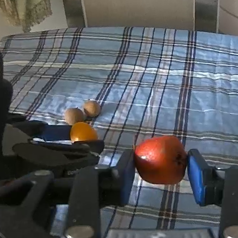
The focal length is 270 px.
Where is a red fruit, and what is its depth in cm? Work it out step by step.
Position in the image: (160, 158)
Edges: (160, 136), (160, 184)
Size in pixels = 184 - 136 = 48 px
Physical size ≈ 2.5 cm
Distance = focal length × physical size / size in pixels = 270 × 2.5 / 48 = 14.1 cm
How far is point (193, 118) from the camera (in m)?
0.361
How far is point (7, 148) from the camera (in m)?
0.173
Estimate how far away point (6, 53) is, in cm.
54.2
